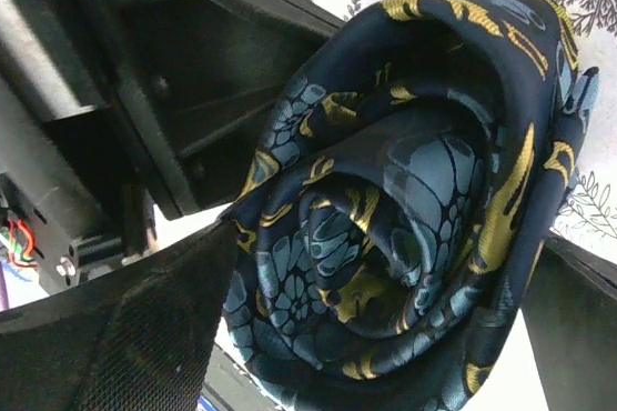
How far do the fingertips need to slide left or right to match up with the fabric at (392, 213)?
Should be 0.5 centimetres right.
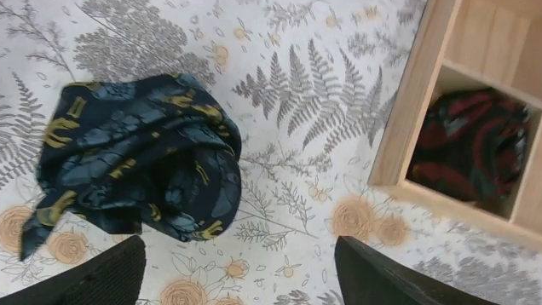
How far do the fingertips need to slide left or right to match up with the wooden organizer at (511, 42)?
Should be 27.1 centimetres right.
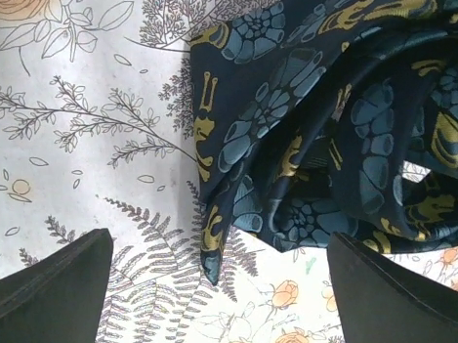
How far do the fingertips need to slide left or right to match up with the fabric at (373, 44)?
Should be 5.7 centimetres right.
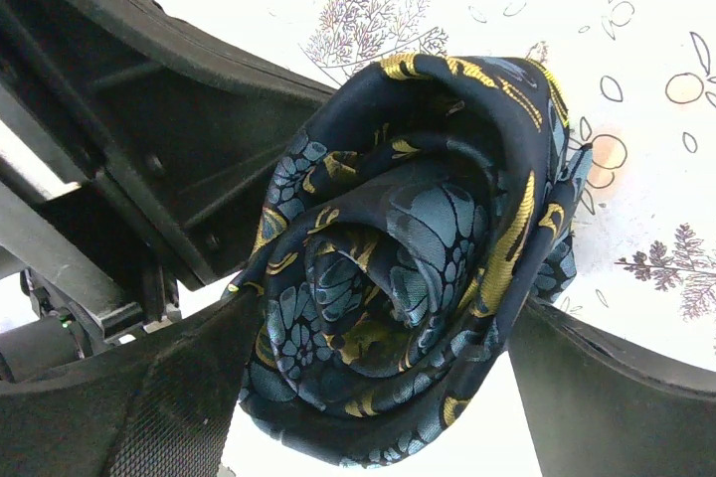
How far do the fingertips need to slide left or right to match up with the fabric at (426, 189)?
Should be 1.1 centimetres right.
